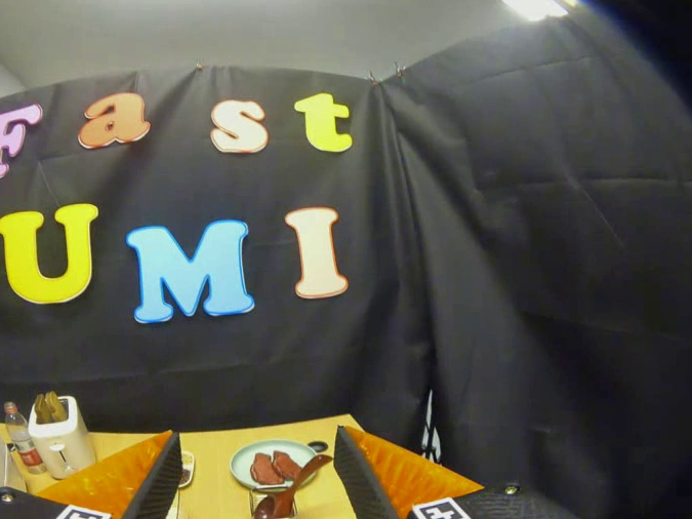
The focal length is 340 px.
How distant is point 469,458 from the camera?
2.436 feet

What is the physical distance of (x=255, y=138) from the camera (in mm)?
973

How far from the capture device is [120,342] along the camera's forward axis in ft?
2.304

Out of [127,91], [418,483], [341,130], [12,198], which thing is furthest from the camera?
[341,130]

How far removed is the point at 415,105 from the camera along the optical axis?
3.740 ft

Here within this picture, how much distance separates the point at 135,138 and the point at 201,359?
77.0 cm

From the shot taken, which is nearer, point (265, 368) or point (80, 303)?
point (80, 303)

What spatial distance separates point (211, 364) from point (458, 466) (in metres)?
0.822

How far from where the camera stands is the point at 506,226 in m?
0.838

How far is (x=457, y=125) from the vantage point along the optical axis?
3.231ft

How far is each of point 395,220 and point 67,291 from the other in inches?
40.80

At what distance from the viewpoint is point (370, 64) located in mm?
1335

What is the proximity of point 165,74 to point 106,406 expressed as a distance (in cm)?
123.4

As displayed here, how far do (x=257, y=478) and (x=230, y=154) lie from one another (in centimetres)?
98.0

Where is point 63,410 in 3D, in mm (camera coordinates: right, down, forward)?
(-587, 364, 437)

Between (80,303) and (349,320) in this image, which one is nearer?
(80,303)

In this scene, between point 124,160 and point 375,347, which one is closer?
point 124,160

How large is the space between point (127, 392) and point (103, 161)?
76.6 centimetres

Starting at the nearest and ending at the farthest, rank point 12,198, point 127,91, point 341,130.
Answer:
point 12,198
point 127,91
point 341,130

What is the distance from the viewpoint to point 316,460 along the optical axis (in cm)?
40.4

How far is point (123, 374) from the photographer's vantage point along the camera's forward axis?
69.2cm

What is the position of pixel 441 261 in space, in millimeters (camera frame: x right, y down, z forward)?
(298, -1, 995)

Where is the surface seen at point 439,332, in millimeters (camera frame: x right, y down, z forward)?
(286, 231, 933)
